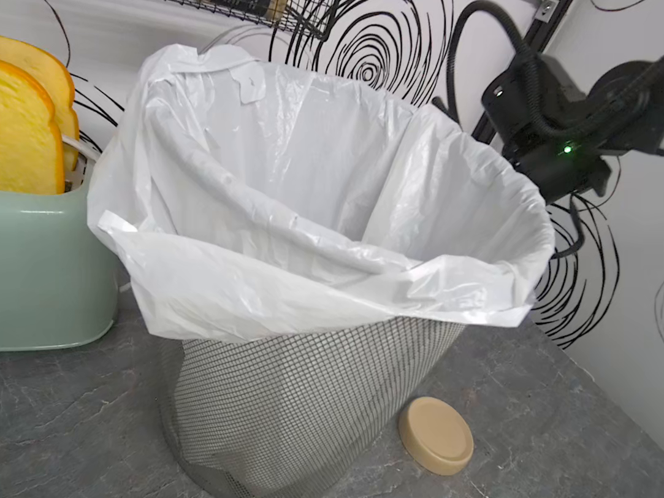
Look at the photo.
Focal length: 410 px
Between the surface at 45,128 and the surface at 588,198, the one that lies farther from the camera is the surface at 588,198.
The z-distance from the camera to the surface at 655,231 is 67.0 cm.
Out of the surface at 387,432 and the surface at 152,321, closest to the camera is the surface at 152,321.
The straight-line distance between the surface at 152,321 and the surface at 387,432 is 36.3 cm.
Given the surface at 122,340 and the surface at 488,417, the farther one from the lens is the surface at 488,417.
